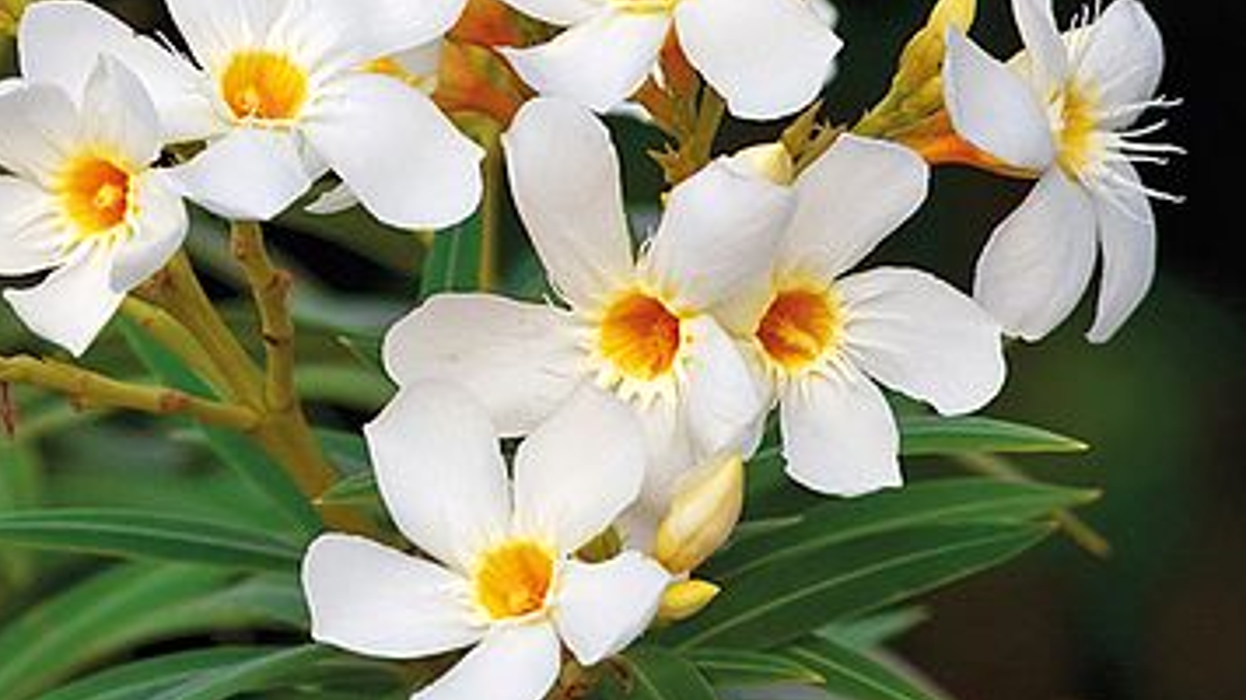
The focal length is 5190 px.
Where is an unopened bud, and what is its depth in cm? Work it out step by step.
Position in the image: (701, 516)
Opposite edges: (670, 568), (736, 456)
Size in the image = sqrt((736 - 670)**2 + (568 - 456)**2) = 130 px
Physical size ~ 1.2 cm
Distance = focal length * physical size / size in the image = 5190 * 1.2 / 130 = 47.9 cm
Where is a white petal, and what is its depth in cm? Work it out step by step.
Position in the image: (568, 197)
Opposite edges: (544, 103), (593, 295)
Size in the image = sqrt((593 - 544)**2 + (295 - 103)**2) = 198 px
Physical size ~ 1.8 cm
Distance = focal length * physical size / size in the image = 5190 * 1.8 / 198 = 47.2 cm
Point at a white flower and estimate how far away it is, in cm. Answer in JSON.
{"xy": [1062, 138], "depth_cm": 47.6}
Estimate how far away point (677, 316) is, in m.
0.46
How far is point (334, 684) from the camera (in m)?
0.51
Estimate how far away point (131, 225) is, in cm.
45.9
